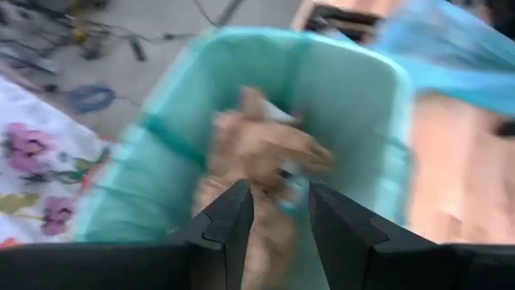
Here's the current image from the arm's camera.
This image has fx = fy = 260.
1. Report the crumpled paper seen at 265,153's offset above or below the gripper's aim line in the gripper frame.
down: 3.4 centimetres
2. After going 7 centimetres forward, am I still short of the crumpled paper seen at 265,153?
yes
